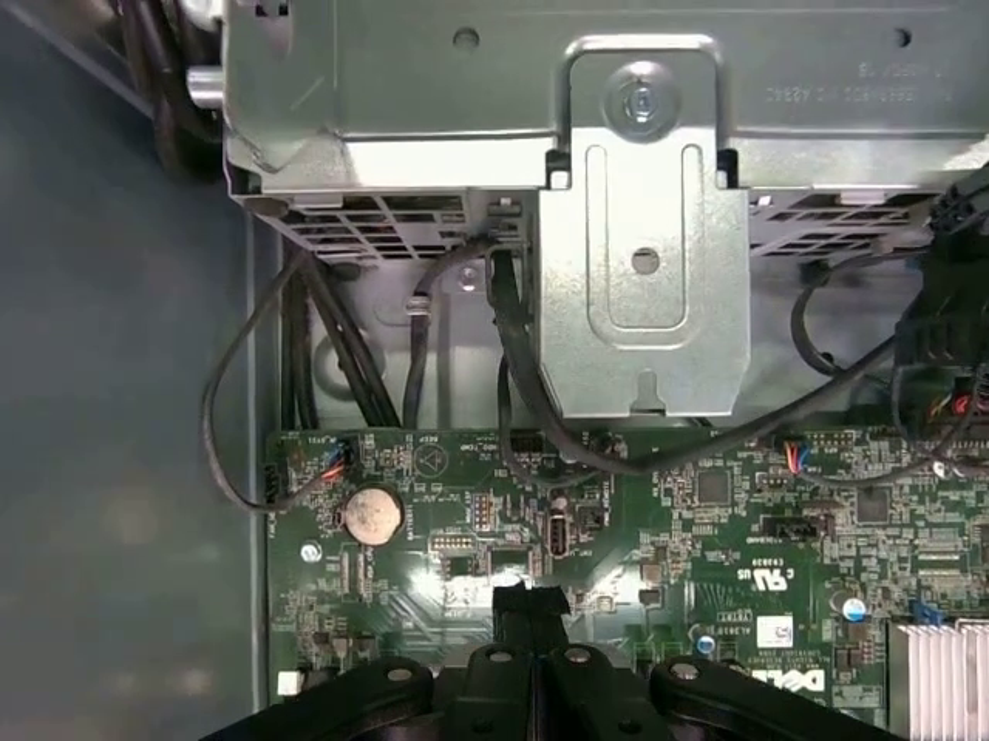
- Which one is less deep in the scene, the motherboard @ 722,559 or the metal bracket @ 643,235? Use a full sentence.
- In the depth comparison of the motherboard @ 722,559 and the metal bracket @ 643,235, the closer one is the metal bracket.
